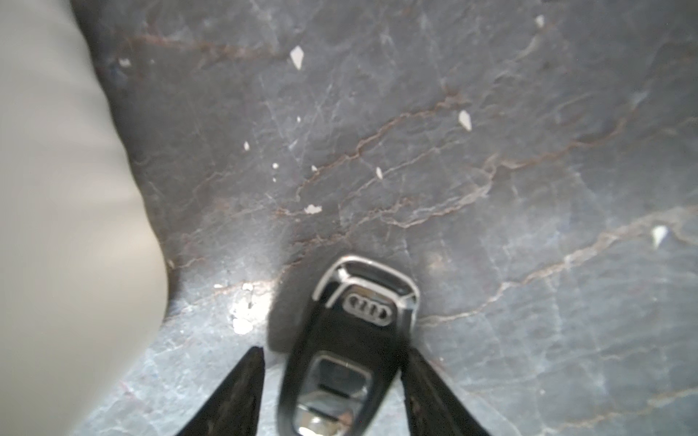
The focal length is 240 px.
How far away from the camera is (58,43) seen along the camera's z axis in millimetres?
67

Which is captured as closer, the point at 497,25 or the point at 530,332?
the point at 497,25

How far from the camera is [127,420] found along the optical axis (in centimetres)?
11.3

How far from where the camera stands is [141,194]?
90 millimetres

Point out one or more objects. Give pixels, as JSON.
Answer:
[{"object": "white storage box", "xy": [57, 189]}]

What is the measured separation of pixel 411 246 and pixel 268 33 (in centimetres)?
8.2

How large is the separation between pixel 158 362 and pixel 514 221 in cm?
15.2

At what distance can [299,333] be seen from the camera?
9.5 centimetres

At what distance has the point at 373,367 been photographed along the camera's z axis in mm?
87

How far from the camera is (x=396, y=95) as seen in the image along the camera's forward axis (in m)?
0.080

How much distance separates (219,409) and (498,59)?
12.4cm

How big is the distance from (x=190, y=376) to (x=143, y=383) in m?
0.023

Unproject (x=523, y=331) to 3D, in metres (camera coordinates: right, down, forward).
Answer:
(0.072, 0.041, 0.094)

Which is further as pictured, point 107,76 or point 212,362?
point 212,362

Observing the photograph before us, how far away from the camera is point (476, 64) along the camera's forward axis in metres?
0.077

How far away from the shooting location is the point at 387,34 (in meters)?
0.076

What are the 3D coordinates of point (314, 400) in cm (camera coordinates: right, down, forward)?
(-0.8, 6.3, 9.1)
